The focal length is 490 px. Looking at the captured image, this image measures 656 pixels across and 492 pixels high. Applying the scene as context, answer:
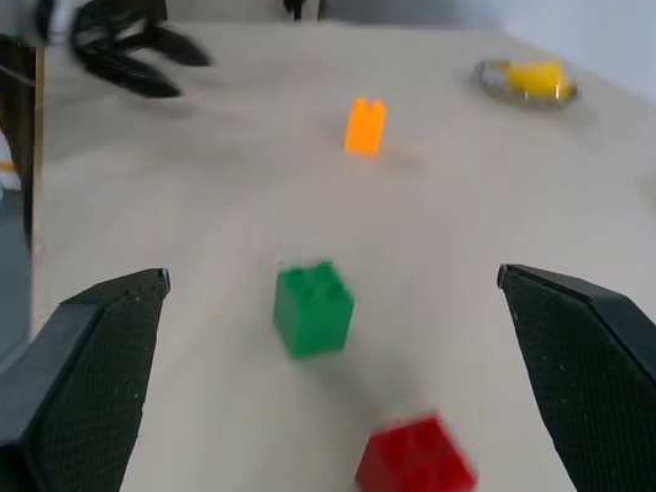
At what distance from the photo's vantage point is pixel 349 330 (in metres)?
0.28

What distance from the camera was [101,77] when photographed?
39.4 cm

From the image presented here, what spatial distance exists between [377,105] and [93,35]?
9.46 inches

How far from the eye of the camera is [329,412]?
0.23 meters

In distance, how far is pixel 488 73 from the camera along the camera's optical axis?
2.153 ft

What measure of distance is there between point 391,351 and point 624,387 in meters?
0.20

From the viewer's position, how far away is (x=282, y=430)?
0.22 m

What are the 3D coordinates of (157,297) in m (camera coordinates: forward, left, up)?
(0.096, 0.034, -0.010)

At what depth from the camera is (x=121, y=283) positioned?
3.37 inches

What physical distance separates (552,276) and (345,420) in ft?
0.53

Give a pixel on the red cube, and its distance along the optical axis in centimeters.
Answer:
(415, 471), 17.6 centimeters

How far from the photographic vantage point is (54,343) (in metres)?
0.07

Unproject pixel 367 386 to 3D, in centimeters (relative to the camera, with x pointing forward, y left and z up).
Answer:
(24.8, -2.0, -7.1)

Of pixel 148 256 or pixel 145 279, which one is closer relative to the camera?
pixel 145 279

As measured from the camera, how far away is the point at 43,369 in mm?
61

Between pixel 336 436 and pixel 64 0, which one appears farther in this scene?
pixel 64 0

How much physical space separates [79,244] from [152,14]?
226 mm

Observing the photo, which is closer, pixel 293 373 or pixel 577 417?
pixel 577 417
